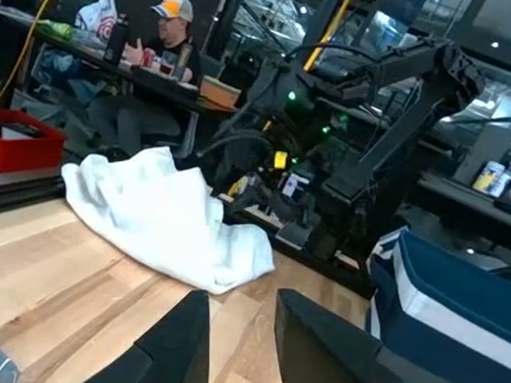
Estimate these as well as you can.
- Roughly how long would you say the white cloth seen at (144, 204) is?
- 0.302 metres
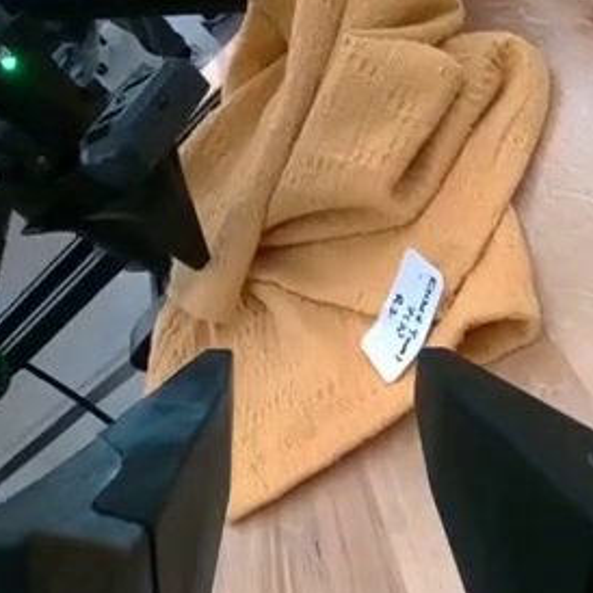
- Roughly how long would you say the small white label seen at (399, 334) is?
- 0.047 metres
